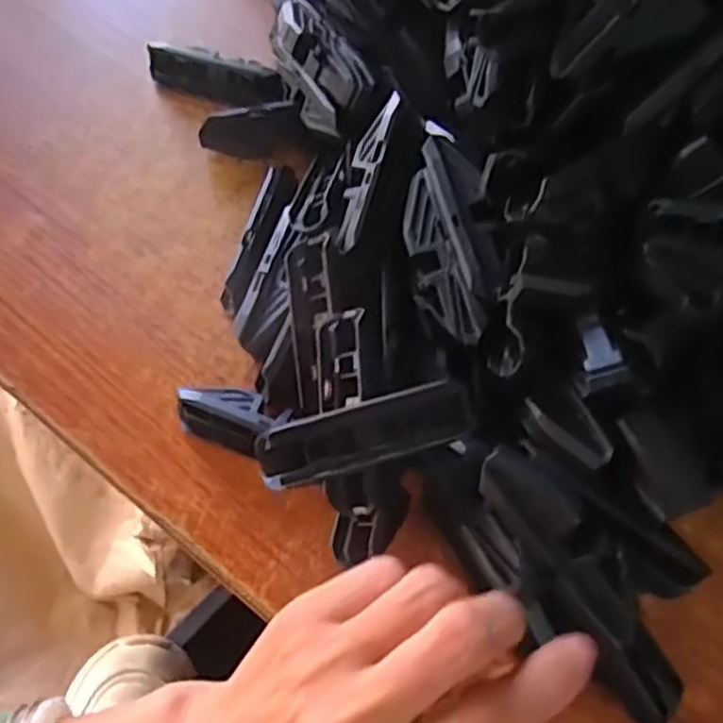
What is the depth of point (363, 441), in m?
0.25
